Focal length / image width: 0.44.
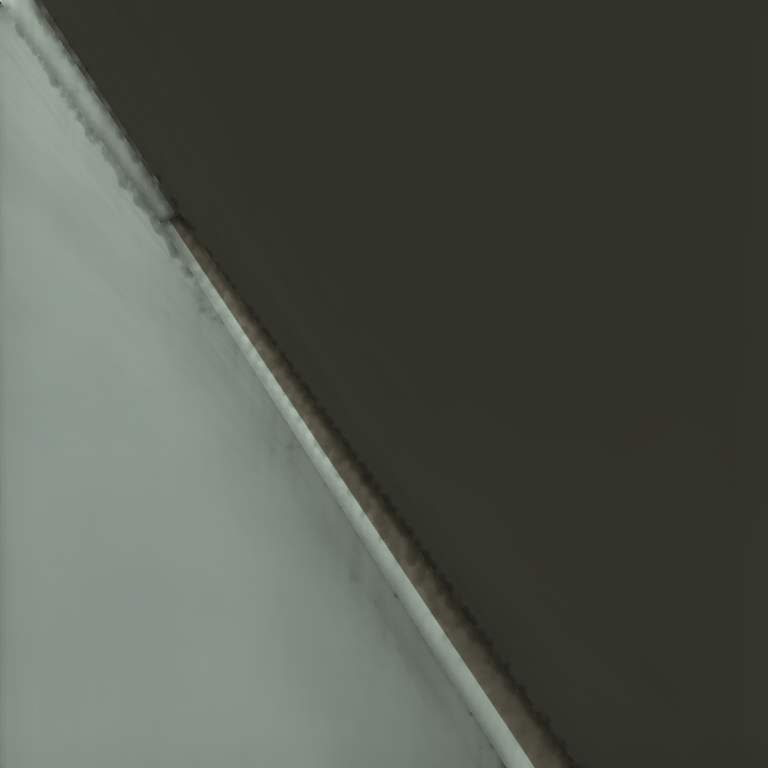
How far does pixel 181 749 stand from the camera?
0.090m

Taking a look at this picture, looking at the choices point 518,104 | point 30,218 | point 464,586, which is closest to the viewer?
point 518,104

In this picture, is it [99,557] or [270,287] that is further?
[270,287]

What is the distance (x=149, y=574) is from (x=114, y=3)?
36.1 centimetres

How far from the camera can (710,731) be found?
0.374 ft

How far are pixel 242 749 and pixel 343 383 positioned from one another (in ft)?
0.926

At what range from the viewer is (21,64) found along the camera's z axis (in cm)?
68.7

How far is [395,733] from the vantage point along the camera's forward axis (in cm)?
24.9

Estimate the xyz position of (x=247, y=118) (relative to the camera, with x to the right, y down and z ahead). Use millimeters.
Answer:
(-57, -111, 150)

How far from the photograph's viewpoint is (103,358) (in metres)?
0.194

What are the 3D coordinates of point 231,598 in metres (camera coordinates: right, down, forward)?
(-0.068, 0.095, 0.160)

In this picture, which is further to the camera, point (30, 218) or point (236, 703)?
point (30, 218)

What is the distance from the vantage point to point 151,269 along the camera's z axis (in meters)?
0.569

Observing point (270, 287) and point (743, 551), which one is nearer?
point (743, 551)

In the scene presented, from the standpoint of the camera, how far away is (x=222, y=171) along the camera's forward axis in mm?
263

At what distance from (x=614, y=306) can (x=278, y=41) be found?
4.27 inches

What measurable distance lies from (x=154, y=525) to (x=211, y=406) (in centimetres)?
23.4

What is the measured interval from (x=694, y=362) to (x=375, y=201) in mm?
83

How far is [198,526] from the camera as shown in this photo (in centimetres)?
17.3

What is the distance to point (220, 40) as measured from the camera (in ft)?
0.417

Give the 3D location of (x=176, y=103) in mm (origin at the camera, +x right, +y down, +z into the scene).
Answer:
(-151, -205, 262)

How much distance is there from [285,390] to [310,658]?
1.232 m

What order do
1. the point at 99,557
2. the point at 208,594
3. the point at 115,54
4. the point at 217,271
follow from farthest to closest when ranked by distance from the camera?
the point at 217,271, the point at 115,54, the point at 208,594, the point at 99,557
